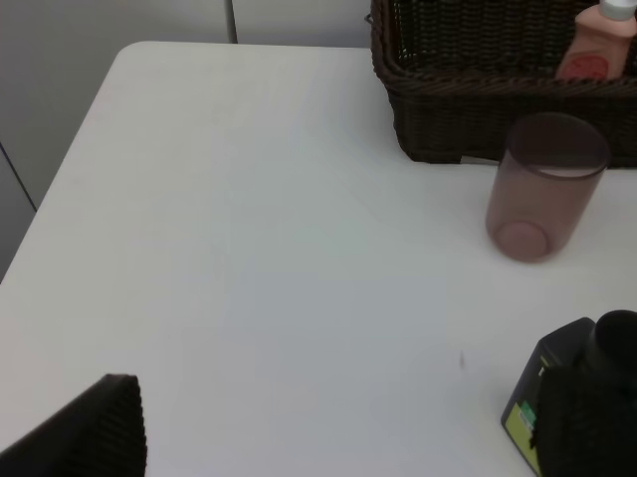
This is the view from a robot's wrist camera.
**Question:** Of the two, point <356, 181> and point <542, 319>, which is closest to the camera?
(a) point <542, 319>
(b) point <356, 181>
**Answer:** (a) point <542, 319>

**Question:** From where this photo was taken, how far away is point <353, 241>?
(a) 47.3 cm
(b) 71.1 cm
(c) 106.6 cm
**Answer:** (a) 47.3 cm

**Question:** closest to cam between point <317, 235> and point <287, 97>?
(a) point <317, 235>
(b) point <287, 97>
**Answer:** (a) point <317, 235>

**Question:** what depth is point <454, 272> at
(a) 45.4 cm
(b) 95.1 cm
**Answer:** (a) 45.4 cm

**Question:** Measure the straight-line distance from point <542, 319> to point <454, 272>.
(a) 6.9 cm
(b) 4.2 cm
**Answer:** (a) 6.9 cm

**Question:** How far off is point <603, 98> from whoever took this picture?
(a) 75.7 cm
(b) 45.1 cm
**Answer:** (b) 45.1 cm

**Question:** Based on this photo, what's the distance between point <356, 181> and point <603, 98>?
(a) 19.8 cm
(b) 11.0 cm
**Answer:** (a) 19.8 cm

